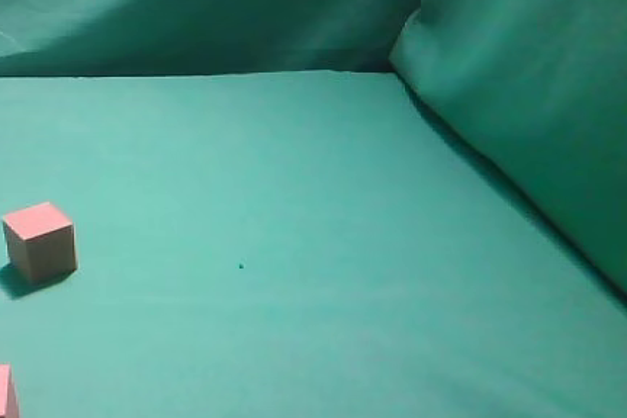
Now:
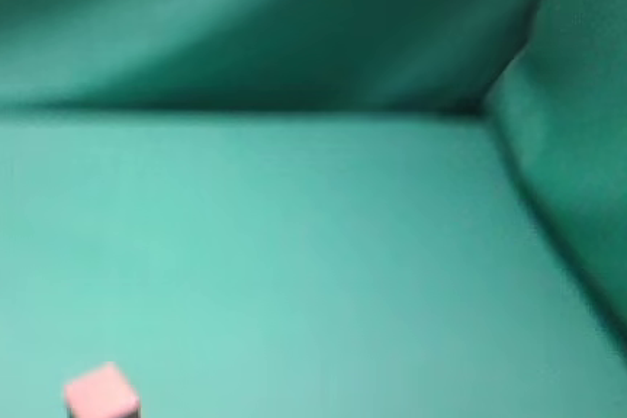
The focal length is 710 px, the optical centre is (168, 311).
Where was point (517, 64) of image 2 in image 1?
[412, 19]
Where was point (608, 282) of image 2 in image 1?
[495, 148]
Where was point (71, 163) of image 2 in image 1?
[18, 105]
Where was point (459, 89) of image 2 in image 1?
[366, 49]
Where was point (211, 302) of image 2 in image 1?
[144, 184]
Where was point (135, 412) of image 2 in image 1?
[69, 234]
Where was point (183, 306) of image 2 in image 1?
[118, 188]
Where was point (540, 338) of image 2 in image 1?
[438, 194]
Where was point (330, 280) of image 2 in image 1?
[252, 167]
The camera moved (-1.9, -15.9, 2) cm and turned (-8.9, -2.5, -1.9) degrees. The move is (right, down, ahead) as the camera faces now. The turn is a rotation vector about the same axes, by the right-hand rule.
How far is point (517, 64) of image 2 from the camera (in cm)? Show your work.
Match in image 1: (412, 19)
Lens distortion: small
With the camera's turn undone = (412, 19) rotated by (8.9, 2.5, 1.9) degrees = (481, -117)
Shift in y = -117 - 64 = -181 px
Pixels from centre = -117 - 311 = -428 px
Depth = (focal length * move down - pixels from centre * move ahead) / shift = (710 * (-15.9) - (-428) * 2) / (-181) = (-11289 - (-856)) / (-181) = -10433 / (-181) = 57.6 cm
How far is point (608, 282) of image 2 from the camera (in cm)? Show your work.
Match in image 1: (495, 148)
Lens distortion: small
With the camera's turn undone = (495, 148) rotated by (8.9, 2.5, 1.9) degrees = (558, 34)
Shift in y = 34 - 282 = -248 px
Pixels from centre = 34 - 311 = -277 px
Depth = (focal length * move down - pixels from centre * move ahead) / shift = (710 * (-15.9) - (-277) * 2) / (-248) = (-11289 - (-554)) / (-248) = -10735 / (-248) = 43.3 cm
